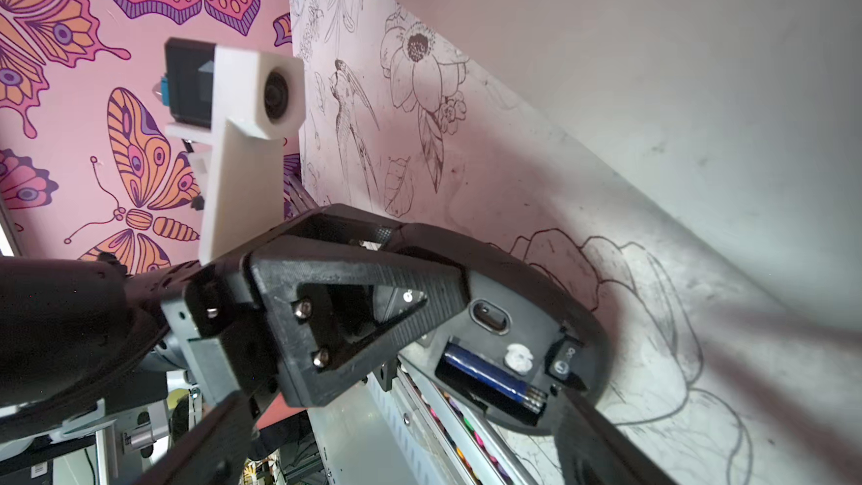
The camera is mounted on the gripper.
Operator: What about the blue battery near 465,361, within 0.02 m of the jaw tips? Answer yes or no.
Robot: no
